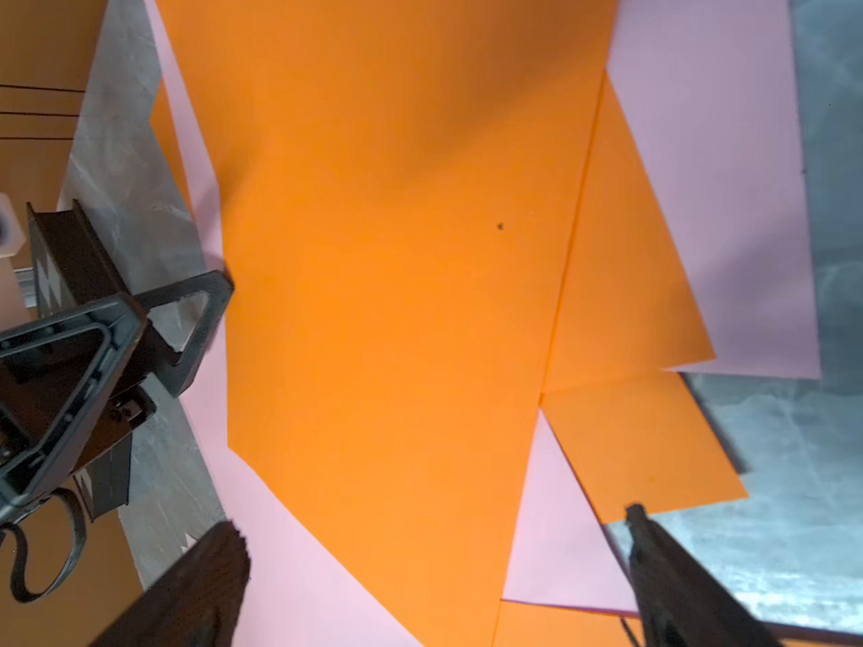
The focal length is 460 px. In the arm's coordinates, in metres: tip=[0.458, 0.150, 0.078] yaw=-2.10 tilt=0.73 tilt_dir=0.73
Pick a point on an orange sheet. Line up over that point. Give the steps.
Orange sheet: at (388, 24)
Going straight down, the gripper lands at: (580, 411)
Error right in the image ≈ -0.082 m
Error up in the image ≈ 0.115 m
Image right, in the arm's axes = (cos(yaw), sin(yaw)) = (cos(-2.10), sin(-2.10)) = (-0.505, -0.863)
Image up, in the arm's axes = (-sin(yaw), cos(yaw)) = (0.863, -0.505)
Move = error right × image right + error up × image up = -0.082 × (-0.505, -0.863) + 0.115 × (0.863, -0.505) = (0.141, 0.013) m
Target = tip + move = (0.458, 0.150) + (0.141, 0.013) = (0.599, 0.163) m
Length of the move = √(0.141² + 0.013²) = 0.142 m
Lined up before moving (within 0.02 m)? 0.142 ≥ 0.02, so no
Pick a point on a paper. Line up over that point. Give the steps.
Paper: at (702, 69)
Going straight down, the gripper lands at: (580, 411)
Error right in the image ≈ 0.022 m
Error up in the image ≈ 0.092 m
Image right, in the arm's axes = (cos(yaw), sin(yaw)) = (cos(-2.10), sin(-2.10)) = (-0.505, -0.863)
Image up, in the arm's axes = (-sin(yaw), cos(yaw)) = (0.863, -0.505)
Move = error right × image right + error up × image up = 0.022 × (-0.505, -0.863) + 0.092 × (0.863, -0.505) = (0.068, -0.065) m
Target = tip + move = (0.458, 0.150) + (0.068, -0.065) = (0.526, 0.085) m
Length of the move = √(0.068² + (-0.065)²) = 0.094 m
Lined up before moving (within 0.02 m)? 0.094 ≥ 0.02, so no
